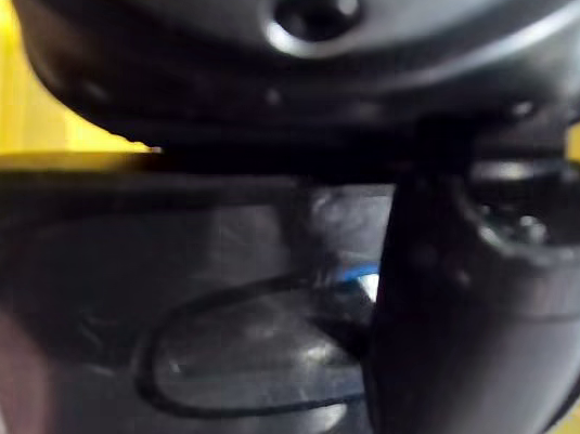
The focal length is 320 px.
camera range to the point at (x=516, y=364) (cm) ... 4.4
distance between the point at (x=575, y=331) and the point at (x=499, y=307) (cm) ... 1.1
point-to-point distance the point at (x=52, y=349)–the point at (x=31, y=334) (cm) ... 0.4
